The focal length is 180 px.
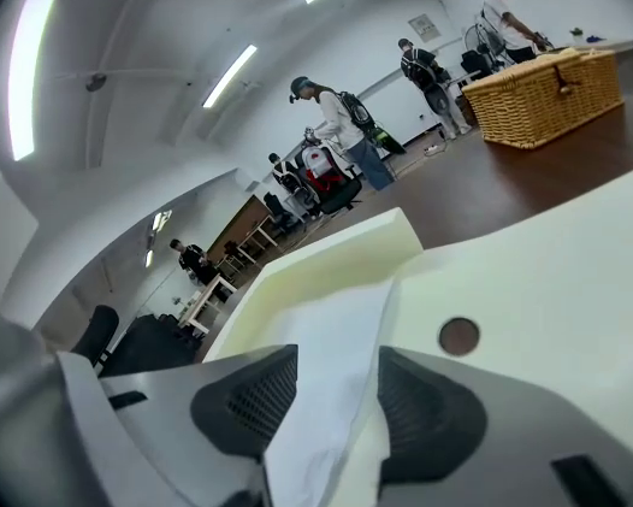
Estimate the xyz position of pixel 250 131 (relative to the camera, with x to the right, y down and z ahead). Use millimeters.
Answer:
(-1589, -2865, 3792)

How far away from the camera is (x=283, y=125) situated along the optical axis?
3.641 m

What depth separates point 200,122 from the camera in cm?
324.5

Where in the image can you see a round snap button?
(460, 335)

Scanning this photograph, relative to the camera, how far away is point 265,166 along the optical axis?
4319 millimetres

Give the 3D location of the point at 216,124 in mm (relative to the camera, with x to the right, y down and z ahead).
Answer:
(-2343, -2935, 3455)

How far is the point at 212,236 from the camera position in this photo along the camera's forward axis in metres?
6.080

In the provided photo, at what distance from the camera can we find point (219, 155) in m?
3.951

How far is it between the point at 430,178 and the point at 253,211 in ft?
17.855

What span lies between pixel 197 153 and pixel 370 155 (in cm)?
394.0

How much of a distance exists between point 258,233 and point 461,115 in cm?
584.1

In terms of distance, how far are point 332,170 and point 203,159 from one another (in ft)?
11.234

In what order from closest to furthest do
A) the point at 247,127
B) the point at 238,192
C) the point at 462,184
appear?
the point at 462,184, the point at 247,127, the point at 238,192

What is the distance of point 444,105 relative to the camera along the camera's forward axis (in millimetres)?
1777

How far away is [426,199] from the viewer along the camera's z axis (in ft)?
0.749

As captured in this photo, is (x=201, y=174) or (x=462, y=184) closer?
(x=462, y=184)

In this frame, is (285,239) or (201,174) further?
(285,239)

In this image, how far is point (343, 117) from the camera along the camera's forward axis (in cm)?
140.7
